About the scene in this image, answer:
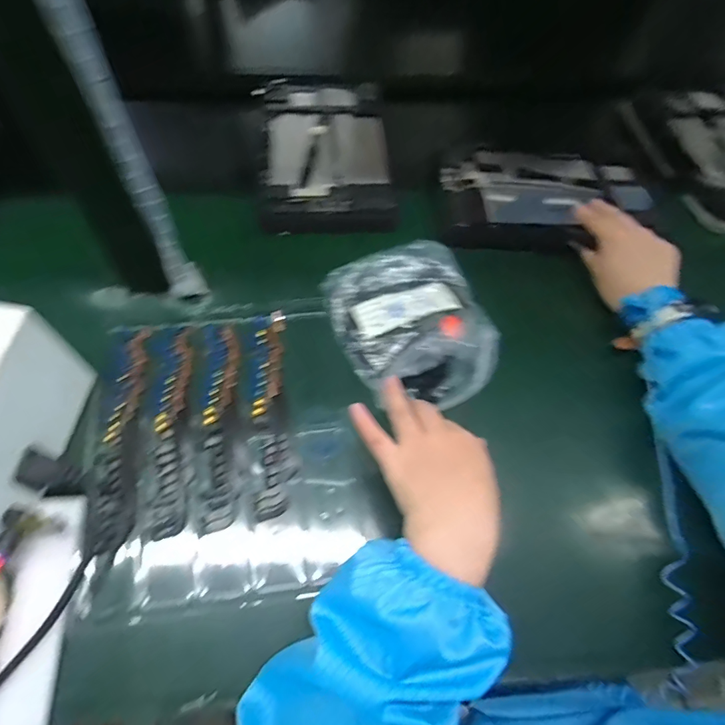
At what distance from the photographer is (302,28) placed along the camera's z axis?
4.515 feet

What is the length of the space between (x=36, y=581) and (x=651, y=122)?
84.1cm

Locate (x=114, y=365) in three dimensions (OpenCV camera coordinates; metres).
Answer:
(-0.227, 0.004, 0.392)

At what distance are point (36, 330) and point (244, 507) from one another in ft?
0.661

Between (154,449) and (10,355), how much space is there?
12.2 cm

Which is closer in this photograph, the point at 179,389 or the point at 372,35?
the point at 179,389

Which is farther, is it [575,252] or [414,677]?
[575,252]

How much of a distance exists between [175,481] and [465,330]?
0.939ft

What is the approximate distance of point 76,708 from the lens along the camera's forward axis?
0.269m

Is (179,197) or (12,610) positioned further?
(179,197)

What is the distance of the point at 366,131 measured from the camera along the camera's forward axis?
56.7 cm

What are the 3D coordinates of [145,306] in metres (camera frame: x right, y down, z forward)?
(-0.213, -0.054, 0.427)

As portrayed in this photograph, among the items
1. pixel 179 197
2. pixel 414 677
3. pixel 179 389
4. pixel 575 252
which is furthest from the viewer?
pixel 179 197

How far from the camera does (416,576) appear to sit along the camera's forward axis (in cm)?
25.0

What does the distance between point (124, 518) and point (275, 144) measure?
447 millimetres

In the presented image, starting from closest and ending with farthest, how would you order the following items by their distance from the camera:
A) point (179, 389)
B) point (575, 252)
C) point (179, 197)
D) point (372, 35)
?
point (179, 389) < point (575, 252) < point (179, 197) < point (372, 35)

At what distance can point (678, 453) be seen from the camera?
0.382 metres

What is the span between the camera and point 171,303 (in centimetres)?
43.2

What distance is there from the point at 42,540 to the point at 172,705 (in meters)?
0.150

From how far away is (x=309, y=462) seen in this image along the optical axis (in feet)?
1.186

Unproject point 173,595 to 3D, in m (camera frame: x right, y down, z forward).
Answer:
(-0.136, 0.168, 0.300)

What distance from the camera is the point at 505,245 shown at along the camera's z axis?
0.531 meters

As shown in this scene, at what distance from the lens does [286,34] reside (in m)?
1.397
